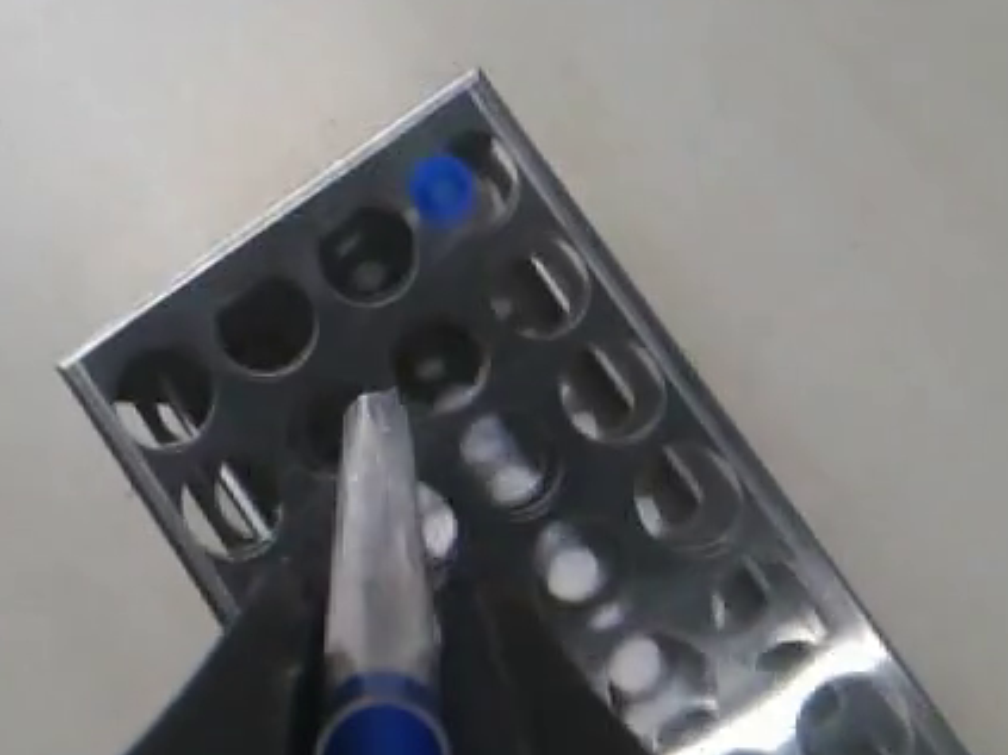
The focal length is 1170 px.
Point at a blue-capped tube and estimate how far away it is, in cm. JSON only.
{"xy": [382, 749], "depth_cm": 9.2}
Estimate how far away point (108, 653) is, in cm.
32.6
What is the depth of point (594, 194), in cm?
33.4
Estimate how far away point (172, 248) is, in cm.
33.7
